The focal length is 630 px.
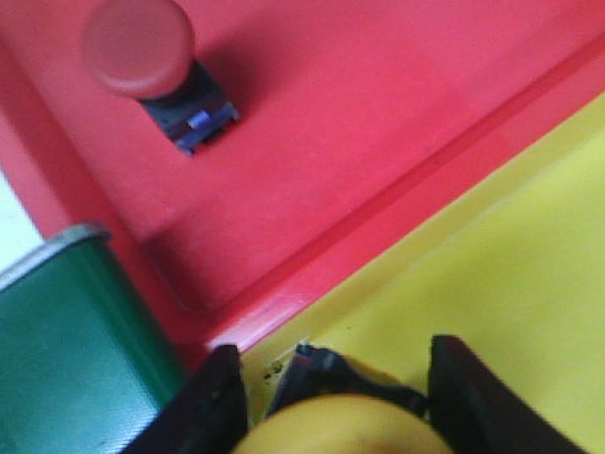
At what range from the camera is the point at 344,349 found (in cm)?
26.5

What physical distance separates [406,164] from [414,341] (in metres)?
0.076

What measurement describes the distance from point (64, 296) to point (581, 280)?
20.0 cm

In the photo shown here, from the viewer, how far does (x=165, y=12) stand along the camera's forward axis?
8.48 inches

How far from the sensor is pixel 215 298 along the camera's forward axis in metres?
0.272

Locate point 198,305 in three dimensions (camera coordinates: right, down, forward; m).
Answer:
(-0.044, 0.034, 0.272)

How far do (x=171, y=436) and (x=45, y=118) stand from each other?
0.236 meters

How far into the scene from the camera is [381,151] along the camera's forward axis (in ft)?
0.904

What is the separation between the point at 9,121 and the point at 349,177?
0.467 ft

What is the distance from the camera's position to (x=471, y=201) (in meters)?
0.253

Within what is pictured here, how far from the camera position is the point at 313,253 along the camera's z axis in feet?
0.829

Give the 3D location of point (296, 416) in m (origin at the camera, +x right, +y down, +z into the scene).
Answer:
(-0.001, 0.026, 0.089)

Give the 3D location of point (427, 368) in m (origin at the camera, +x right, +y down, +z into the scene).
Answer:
(0.052, 0.059, 0.261)

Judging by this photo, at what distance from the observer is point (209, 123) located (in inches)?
10.38

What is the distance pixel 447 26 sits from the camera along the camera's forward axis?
28.2 cm

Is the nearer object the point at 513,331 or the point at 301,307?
the point at 301,307

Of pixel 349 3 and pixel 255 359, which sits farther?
pixel 349 3

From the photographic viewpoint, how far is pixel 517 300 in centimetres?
26.3

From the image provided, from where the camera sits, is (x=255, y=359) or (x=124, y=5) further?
(x=255, y=359)

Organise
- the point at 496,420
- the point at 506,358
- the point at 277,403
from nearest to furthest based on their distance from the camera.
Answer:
the point at 496,420 < the point at 277,403 < the point at 506,358

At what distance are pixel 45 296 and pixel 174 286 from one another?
72 millimetres

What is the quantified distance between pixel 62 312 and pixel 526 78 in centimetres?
20.9

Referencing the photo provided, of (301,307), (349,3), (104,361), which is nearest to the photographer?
(104,361)
